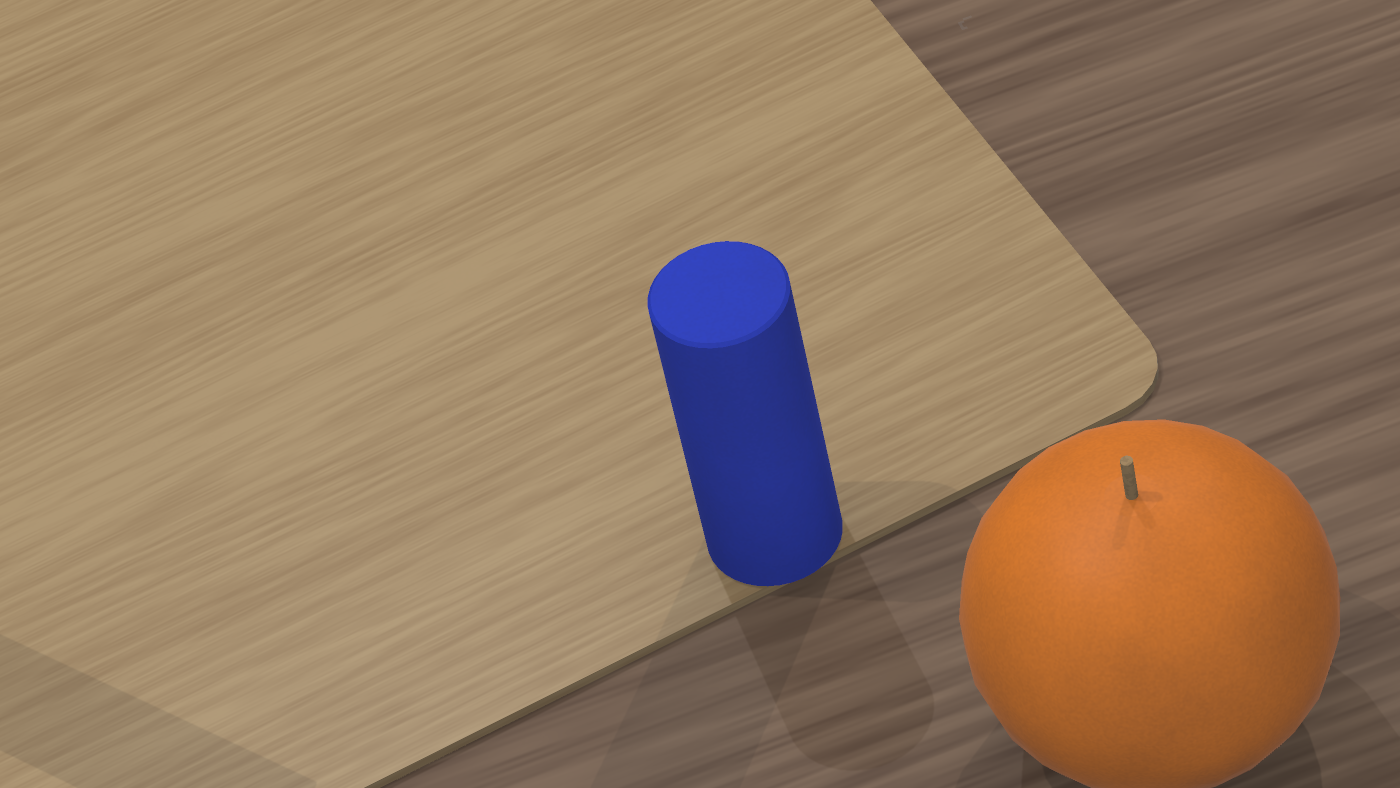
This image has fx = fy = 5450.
### Estimate the distance that separates the cylinder at (746, 412) and the spot at pixel (562, 505). A rough figure will do. Tell me briefly.
About 78 mm.

### What depth does the camera see the cylinder at (746, 412) at? A rough figure will do. Tell me briefly.
Maybe 1092 mm.

### Compute the depth of the spot at pixel (562, 505) in camera coordinates. A rough figure will do. Tell me briefly.
Looks like 1157 mm.

### how far away is the spot at pixel (990, 706) from the spot at pixel (989, 607)
A rough figure will do. Tell me briefly.
About 24 mm, straight-line.

### depth from camera for the spot at pixel (319, 320)
A rough figure will do. Tell me briefly.
Approximately 1205 mm.

### What's the z-distance of the spot at pixel (1150, 571) from the camera? A rough figure will do. Tell me briefly.
Looks like 1037 mm.

### Checking: how far is the spot at pixel (2, 237) from my camera right now? A rough figure will do. Tell me briefly.
1239 mm or so.

### Give an estimate of the distance between the spot at pixel (2, 237) and the spot at pixel (1286, 367). A rough figure will do. Tell me briefly.
297 mm

